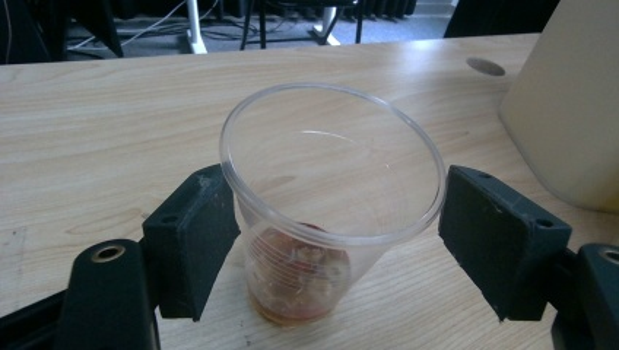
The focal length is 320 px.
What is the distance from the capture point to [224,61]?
323 mm

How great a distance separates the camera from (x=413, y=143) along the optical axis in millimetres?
118

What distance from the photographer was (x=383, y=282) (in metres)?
0.173

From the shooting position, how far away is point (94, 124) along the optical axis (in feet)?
0.764

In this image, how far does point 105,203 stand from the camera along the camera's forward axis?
186mm

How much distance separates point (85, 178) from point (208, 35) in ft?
5.804

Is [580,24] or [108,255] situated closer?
[108,255]

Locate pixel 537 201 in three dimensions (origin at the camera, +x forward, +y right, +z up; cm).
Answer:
(23.5, 17.1, -2.0)

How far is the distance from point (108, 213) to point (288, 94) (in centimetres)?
13.6

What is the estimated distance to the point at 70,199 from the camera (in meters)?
0.185

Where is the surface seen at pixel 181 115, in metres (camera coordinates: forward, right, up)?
(0.252, -0.102, 0.048)

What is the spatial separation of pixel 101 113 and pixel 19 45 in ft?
3.900

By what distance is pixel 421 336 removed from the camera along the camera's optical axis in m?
0.155

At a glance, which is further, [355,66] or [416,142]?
[355,66]

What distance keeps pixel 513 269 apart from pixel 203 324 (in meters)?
0.130

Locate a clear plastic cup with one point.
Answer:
[292,277]

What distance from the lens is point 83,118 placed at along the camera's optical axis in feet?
0.773

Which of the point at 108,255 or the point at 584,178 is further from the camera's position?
the point at 584,178
